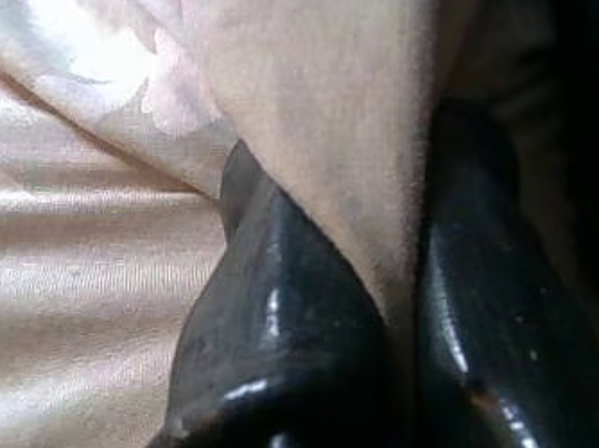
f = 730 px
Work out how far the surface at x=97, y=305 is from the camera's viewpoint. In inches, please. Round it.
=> 4
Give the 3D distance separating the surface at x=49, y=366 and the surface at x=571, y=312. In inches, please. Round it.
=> 3
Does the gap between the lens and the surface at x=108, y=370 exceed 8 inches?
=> No
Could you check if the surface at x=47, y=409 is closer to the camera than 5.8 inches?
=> Yes
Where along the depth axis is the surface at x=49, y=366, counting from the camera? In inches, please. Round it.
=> 4
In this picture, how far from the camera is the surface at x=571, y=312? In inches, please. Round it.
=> 2
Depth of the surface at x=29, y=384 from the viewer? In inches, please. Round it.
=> 4
